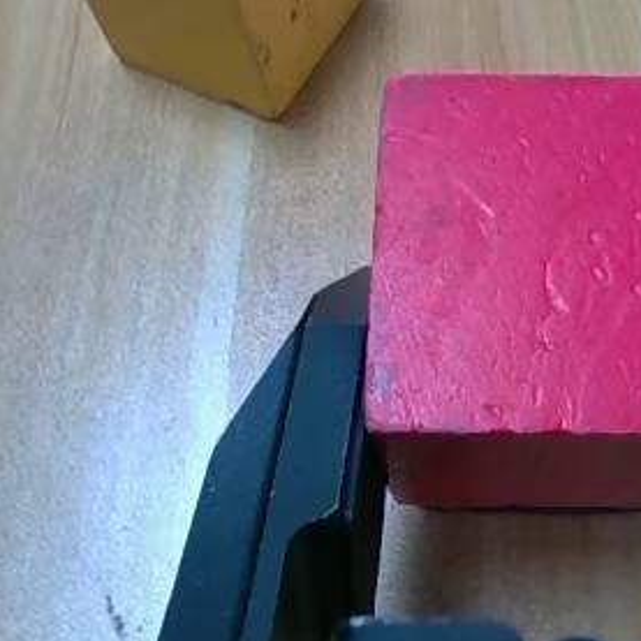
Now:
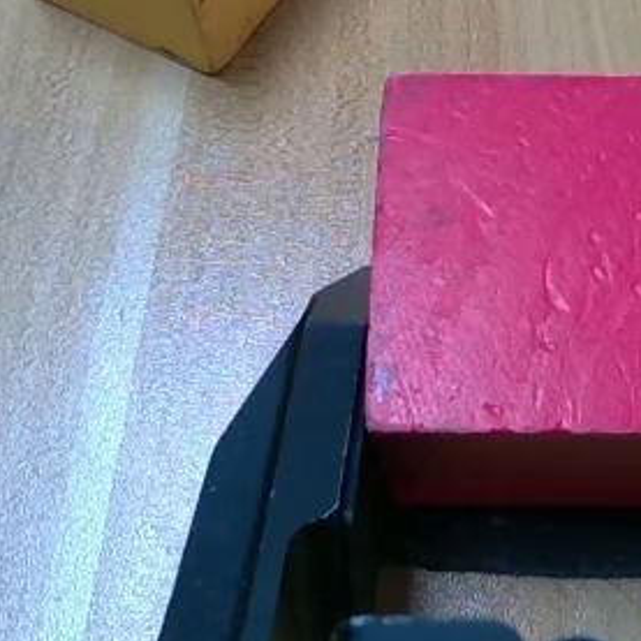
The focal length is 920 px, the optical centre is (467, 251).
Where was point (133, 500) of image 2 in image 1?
hidden
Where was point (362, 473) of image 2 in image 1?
on the gripper
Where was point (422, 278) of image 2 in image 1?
moved
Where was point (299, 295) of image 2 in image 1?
hidden
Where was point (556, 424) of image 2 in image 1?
moved
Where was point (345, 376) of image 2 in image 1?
on the gripper
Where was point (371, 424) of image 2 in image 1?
on the gripper
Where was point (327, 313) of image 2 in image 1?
on the gripper
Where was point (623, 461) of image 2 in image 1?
on the gripper
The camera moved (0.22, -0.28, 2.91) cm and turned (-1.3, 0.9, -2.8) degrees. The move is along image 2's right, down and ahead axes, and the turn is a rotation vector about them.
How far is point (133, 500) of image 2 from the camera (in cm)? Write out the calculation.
Match in image 1: hidden, so can't triangulate
Depth by eye ≈ 11.7 cm
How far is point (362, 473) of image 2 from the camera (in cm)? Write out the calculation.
Match in image 1: it moves with the camera, so can't triangulate
Depth by eye ≈ 8.5 cm
